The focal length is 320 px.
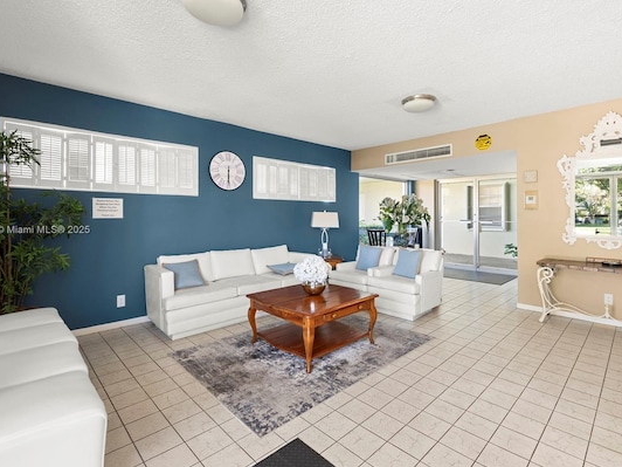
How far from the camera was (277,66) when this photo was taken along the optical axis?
2.97m

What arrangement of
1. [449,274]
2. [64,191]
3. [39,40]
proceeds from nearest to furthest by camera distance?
[39,40], [64,191], [449,274]

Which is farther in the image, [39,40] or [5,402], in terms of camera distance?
[39,40]

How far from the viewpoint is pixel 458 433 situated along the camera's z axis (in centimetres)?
197

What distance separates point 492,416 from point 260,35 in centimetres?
316

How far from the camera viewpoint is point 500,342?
337 centimetres

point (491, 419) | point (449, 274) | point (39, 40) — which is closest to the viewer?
point (491, 419)

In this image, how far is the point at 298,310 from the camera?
9.49 feet

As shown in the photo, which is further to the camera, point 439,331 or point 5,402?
point 439,331

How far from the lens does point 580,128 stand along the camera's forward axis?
3981 millimetres

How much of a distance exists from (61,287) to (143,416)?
2162 mm

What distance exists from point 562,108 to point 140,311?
19.4ft

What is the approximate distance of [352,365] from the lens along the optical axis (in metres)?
2.86

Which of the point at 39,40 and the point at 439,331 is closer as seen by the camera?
the point at 39,40

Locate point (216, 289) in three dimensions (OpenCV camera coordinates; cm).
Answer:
(-110, 66, 381)

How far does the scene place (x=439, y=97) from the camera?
147 inches

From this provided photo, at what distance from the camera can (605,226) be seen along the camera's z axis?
391cm

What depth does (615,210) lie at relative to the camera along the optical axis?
12.6ft

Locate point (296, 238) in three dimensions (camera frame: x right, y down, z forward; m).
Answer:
(-0.26, 0.08, 5.90)

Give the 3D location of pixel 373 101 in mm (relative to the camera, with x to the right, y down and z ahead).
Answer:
(759, -1599, 3891)

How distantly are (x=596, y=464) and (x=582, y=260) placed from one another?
310 centimetres

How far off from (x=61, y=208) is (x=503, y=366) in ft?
14.1

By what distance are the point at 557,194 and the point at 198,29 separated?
457 centimetres
